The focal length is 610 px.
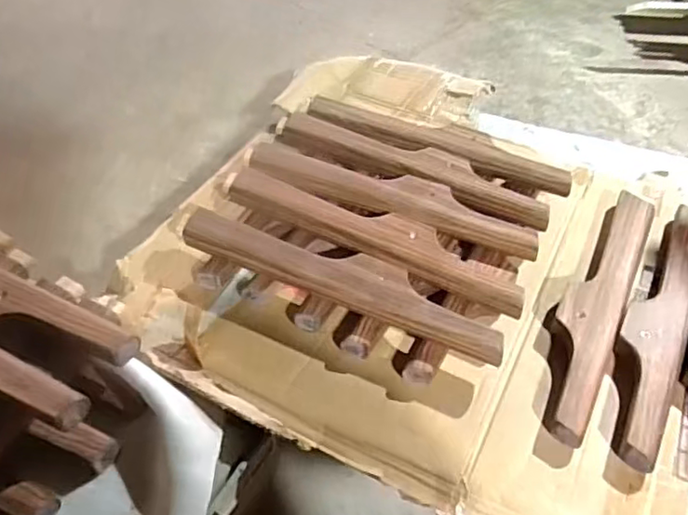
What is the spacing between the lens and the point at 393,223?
3.472 ft

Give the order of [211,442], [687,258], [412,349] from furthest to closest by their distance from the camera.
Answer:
[687,258]
[412,349]
[211,442]

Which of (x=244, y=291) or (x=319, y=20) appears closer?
(x=244, y=291)

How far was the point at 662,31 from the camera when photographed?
7.520 feet

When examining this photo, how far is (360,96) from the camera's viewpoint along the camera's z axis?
5.069 feet

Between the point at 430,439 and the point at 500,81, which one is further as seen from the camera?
the point at 500,81

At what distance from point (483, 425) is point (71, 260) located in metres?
0.94

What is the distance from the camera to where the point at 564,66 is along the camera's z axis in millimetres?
2071

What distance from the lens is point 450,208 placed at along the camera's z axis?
3.588ft

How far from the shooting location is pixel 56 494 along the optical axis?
2.549 ft

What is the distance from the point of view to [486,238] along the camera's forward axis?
3.366 feet

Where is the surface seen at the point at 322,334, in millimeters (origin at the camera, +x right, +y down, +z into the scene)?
(-34, 122, 964)

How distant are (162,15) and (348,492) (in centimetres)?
194.8

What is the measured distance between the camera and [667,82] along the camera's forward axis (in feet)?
6.58

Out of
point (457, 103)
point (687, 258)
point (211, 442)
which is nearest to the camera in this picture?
point (211, 442)

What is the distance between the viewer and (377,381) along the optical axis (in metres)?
0.91

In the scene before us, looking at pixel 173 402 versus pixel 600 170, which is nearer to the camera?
pixel 173 402

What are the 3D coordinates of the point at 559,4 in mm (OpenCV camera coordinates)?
(884, -1038, 2469)

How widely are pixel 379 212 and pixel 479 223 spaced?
0.18 meters

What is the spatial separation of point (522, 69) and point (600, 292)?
49.94 inches

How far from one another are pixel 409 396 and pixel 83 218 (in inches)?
36.96

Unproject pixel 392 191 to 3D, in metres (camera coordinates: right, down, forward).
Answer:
(0.090, -0.122, 1.131)

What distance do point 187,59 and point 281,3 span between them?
56.7 cm
